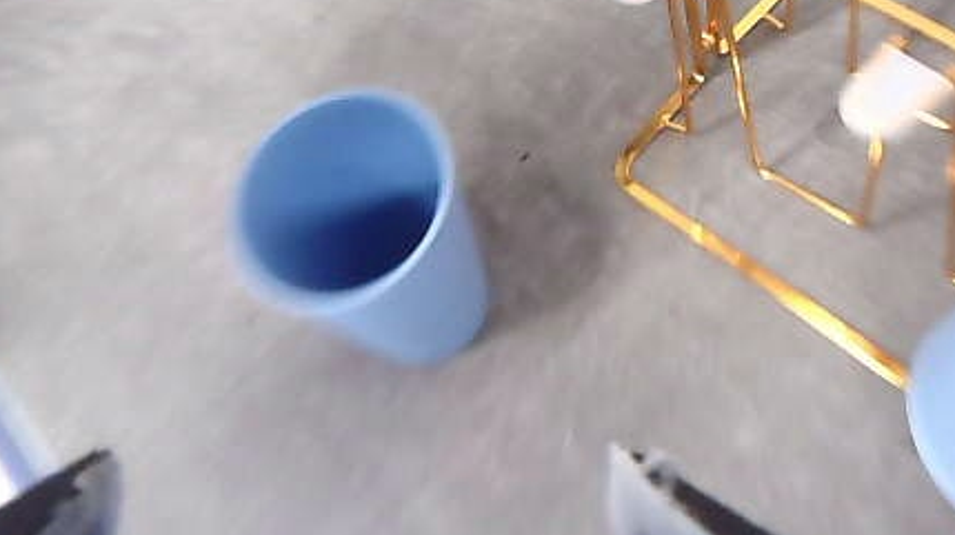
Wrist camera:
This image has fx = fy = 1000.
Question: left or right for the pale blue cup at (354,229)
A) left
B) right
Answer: A

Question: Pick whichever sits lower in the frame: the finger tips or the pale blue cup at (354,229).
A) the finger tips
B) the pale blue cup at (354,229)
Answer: A

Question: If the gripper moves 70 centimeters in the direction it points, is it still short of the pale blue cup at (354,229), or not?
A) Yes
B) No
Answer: B

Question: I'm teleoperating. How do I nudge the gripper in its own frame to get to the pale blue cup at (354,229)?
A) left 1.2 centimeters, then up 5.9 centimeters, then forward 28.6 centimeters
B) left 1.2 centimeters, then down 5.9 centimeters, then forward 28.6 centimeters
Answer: B

